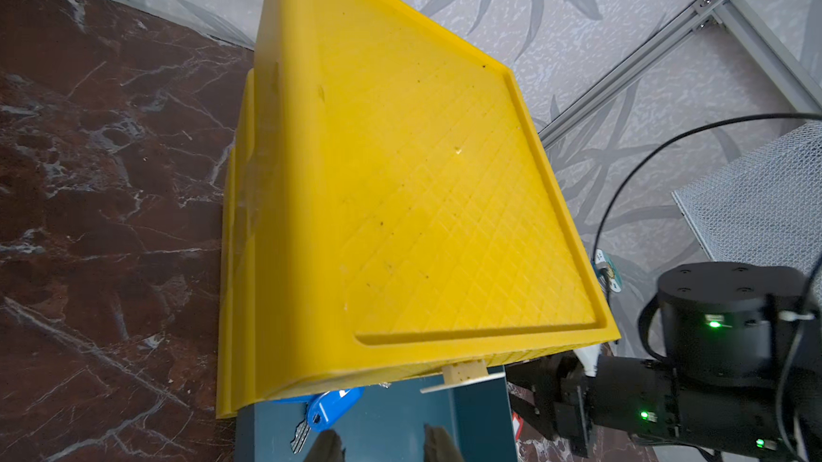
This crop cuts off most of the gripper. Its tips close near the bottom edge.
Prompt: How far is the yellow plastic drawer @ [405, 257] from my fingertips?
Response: 60 millimetres

